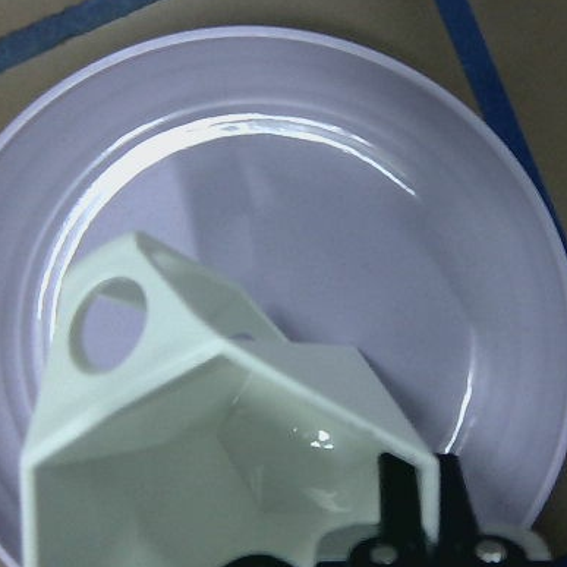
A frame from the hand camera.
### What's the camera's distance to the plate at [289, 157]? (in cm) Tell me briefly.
That's 21.8 centimeters.

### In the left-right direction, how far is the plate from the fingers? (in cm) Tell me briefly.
Approximately 3.9 centimeters to the left.

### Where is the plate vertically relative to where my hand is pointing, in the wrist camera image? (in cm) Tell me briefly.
Roughly 7.9 centimeters up.

